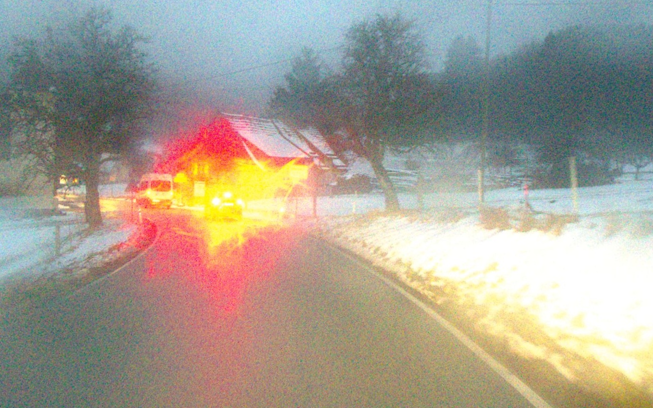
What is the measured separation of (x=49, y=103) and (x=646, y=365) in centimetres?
5234

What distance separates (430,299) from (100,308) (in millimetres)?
4808

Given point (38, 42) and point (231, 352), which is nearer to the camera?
point (231, 352)

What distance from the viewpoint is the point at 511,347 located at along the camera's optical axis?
316 inches

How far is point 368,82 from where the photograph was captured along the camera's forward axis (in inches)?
1126

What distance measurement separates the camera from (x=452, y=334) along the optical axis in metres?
9.01

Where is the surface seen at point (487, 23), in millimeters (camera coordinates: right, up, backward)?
(7711, 8237, -38137)

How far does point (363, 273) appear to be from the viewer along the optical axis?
16.4 meters

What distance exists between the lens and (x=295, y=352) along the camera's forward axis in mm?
8095

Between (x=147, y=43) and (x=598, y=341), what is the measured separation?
38.2 m

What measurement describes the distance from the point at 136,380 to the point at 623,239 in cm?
611

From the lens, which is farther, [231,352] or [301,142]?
[301,142]

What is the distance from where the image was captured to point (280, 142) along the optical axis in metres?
40.7

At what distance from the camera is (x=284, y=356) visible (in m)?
7.89

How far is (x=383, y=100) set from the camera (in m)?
27.3

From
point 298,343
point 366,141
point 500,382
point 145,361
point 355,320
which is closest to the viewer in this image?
point 500,382

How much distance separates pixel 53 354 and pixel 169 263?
1156 cm

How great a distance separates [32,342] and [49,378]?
2021 mm

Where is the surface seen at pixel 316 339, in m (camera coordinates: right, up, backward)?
(-0.11, -1.41, -8.79)

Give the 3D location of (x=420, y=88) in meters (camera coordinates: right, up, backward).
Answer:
(3.29, 3.84, -27.88)

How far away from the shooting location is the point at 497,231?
50.7ft

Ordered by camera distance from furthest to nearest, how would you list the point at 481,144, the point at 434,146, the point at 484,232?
the point at 481,144, the point at 434,146, the point at 484,232

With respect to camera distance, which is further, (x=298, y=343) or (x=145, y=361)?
(x=298, y=343)
